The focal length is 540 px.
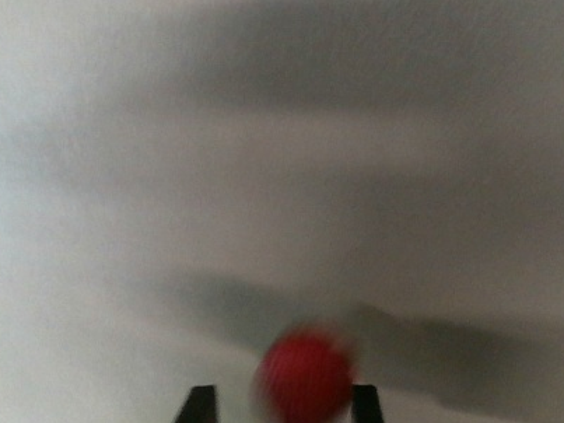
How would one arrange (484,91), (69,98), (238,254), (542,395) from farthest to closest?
1. (69,98)
2. (238,254)
3. (542,395)
4. (484,91)

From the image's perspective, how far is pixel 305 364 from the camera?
0.495ft

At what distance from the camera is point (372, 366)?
0.183m

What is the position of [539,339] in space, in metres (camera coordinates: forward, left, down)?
(0.144, -0.071, 0.035)

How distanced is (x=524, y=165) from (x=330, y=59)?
0.058m

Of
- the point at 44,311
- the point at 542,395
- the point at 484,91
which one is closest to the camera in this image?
the point at 484,91

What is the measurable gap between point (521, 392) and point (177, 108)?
14.2cm

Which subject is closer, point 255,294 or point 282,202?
point 282,202

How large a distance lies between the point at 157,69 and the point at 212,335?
108mm

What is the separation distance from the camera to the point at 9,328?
0.342 m

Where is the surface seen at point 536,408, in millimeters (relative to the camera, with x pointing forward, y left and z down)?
(152, -75, 58)

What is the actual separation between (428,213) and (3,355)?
0.326 metres

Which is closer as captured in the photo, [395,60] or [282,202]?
[395,60]

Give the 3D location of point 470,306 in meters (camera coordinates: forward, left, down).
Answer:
(0.152, -0.055, 0.027)

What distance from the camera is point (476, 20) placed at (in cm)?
12.3

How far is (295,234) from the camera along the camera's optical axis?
0.179 m

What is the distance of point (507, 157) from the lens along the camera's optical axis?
0.131m

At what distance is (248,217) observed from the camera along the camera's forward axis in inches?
7.43

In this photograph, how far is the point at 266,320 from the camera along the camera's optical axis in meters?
0.204

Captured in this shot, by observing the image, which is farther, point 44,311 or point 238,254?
point 44,311

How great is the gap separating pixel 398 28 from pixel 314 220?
0.065m

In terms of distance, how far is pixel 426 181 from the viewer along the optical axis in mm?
146

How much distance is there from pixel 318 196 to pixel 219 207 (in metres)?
0.043
